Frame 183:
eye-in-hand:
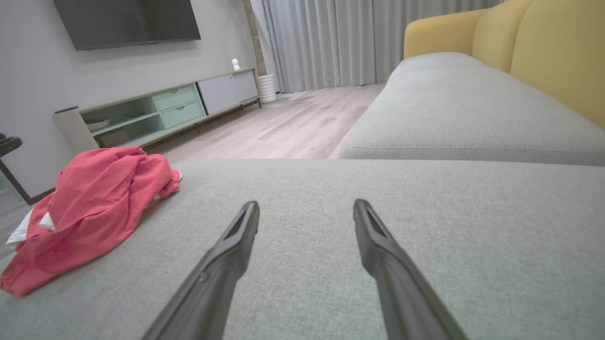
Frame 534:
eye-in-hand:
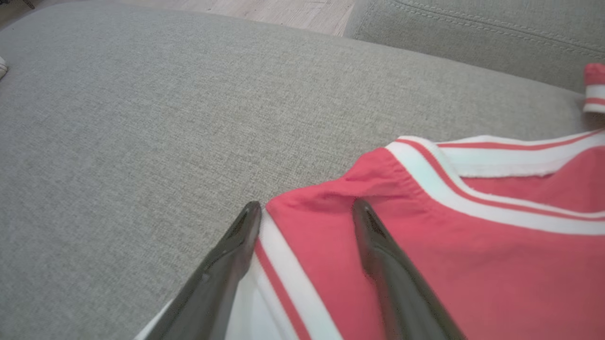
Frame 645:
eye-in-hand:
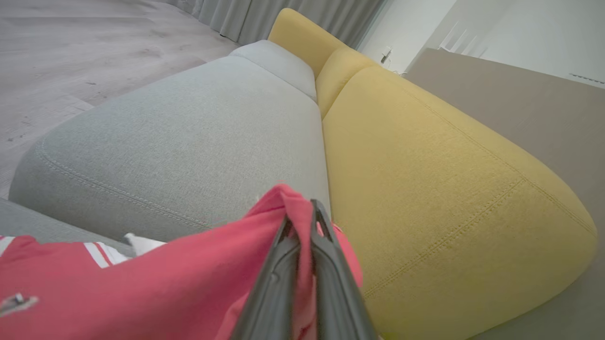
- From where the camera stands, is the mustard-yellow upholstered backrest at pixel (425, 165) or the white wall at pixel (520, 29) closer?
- the mustard-yellow upholstered backrest
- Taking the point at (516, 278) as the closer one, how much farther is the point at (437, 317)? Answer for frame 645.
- around 7 centimeters
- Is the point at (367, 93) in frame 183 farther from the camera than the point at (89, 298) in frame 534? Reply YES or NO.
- YES
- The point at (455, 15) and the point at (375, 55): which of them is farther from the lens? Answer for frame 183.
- the point at (375, 55)
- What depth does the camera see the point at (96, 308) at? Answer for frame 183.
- around 22 centimeters
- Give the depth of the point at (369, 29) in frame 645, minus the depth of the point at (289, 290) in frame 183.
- 249 centimeters
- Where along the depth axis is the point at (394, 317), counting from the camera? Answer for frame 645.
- around 43 centimeters
